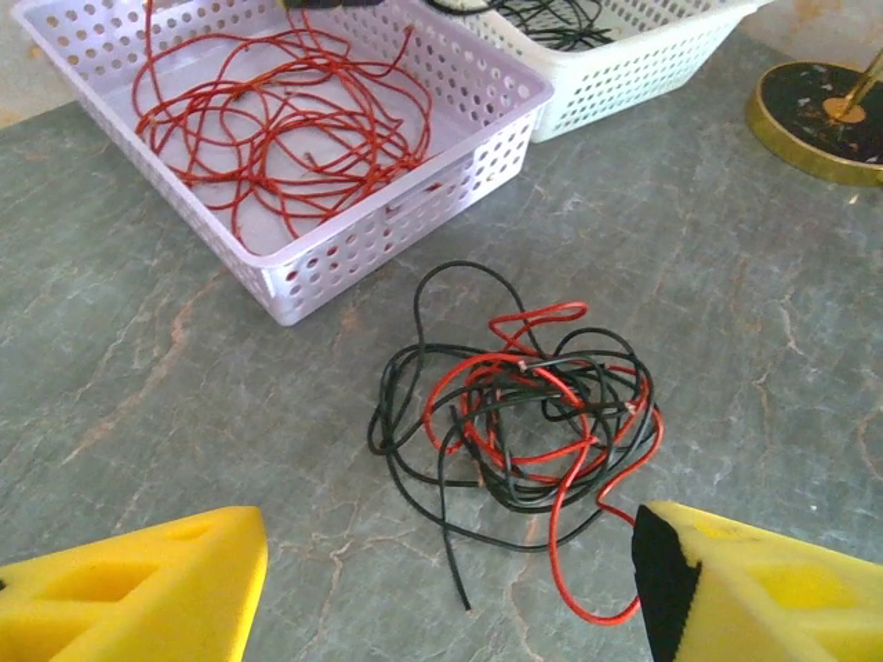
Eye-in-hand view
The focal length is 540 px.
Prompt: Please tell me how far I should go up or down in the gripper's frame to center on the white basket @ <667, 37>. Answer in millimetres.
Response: 94 up

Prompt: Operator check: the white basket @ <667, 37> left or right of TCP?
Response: right

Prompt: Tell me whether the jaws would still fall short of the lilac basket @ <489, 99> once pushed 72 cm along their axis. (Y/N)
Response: N

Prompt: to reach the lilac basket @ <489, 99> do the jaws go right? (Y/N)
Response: Y

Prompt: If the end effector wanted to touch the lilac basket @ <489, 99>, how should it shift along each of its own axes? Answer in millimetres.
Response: 36 right, 51 up and 400 forward

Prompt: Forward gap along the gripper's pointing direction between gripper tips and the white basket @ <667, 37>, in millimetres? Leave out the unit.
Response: 371

